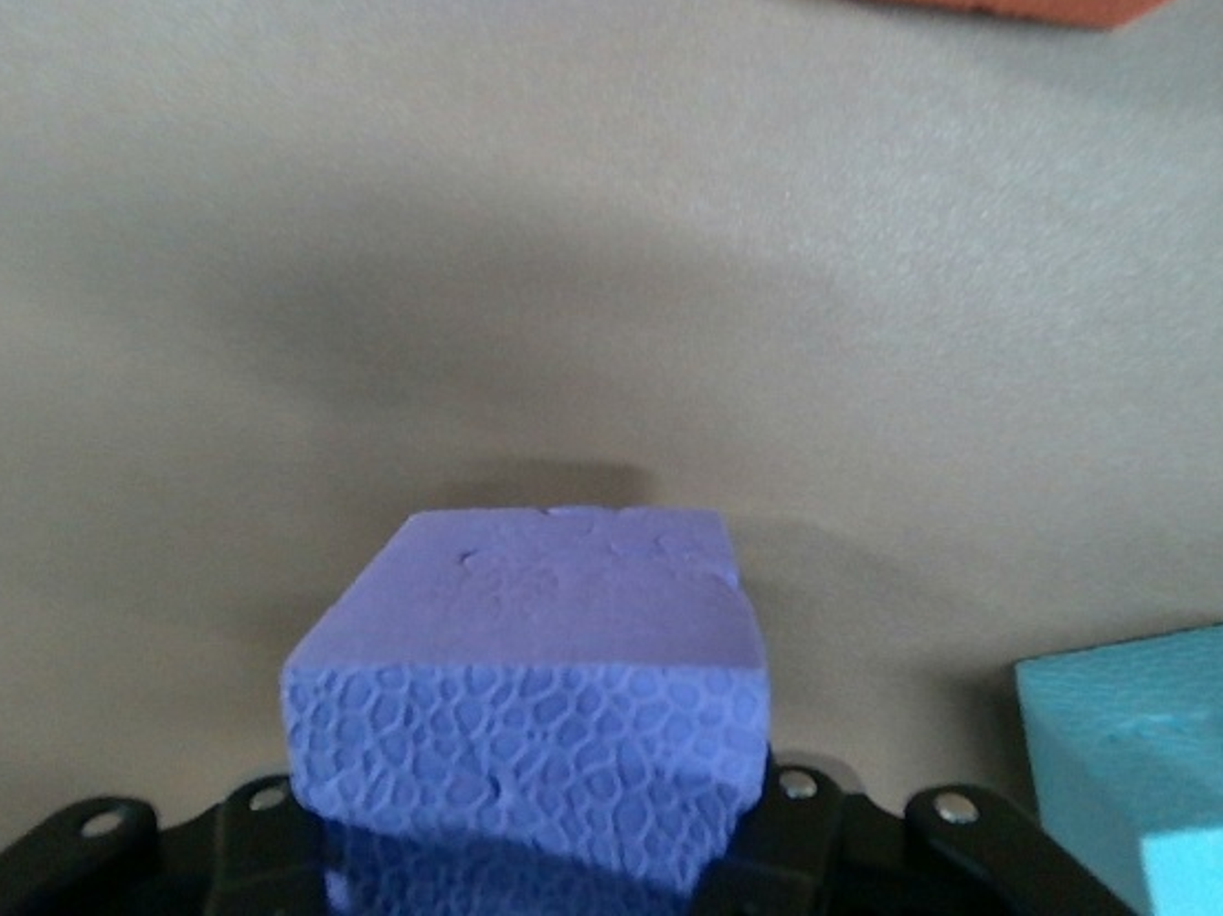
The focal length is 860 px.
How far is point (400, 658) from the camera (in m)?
0.104
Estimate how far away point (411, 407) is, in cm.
19.2
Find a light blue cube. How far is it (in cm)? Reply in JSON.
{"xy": [1173, 744], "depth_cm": 15.0}
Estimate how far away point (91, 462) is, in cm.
20.2
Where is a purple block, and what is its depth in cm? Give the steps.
Position in the image: (535, 678)
Edges: (314, 629), (767, 716)
Size in pixels = sqrt((767 - 314)^2 + (716 - 629)^2) = 461 px
Physical size ≈ 5.9 cm
Distance from the camera = focal length * physical size / size in pixels = 860 * 5.9 / 461 = 11.0 cm
